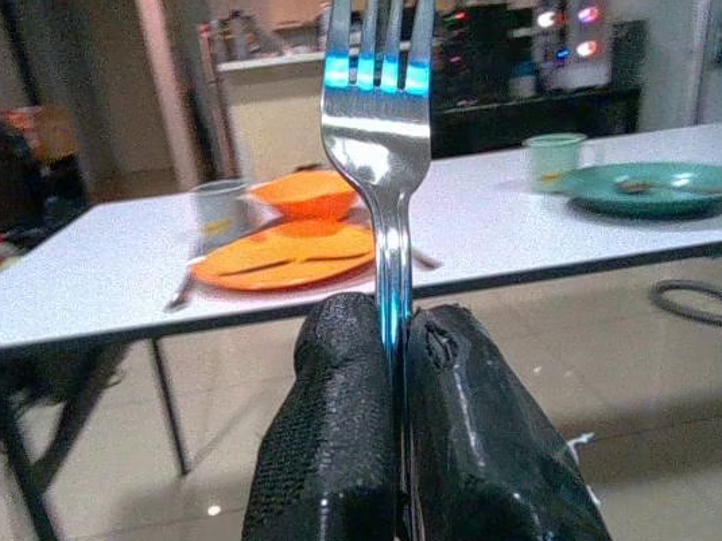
Under 200mm from the camera, the silver fork @ (381, 104)?
(A) Yes
(B) No
Answer:
A
Under 2000mm from the camera, the spot at (257, 211)?
(A) Yes
(B) No
Answer:
A
Under 240mm from the camera, the spot at (352, 69)?
(A) No
(B) Yes
Answer:
B
Under 90mm from the camera, the spot at (349, 156)?
(A) Yes
(B) No
Answer:
B
Under 40mm from the camera, the spot at (453, 370)?
(A) Yes
(B) No
Answer:
B
Under 60mm from the camera, the spot at (327, 358)?
(A) No
(B) Yes
Answer:
A
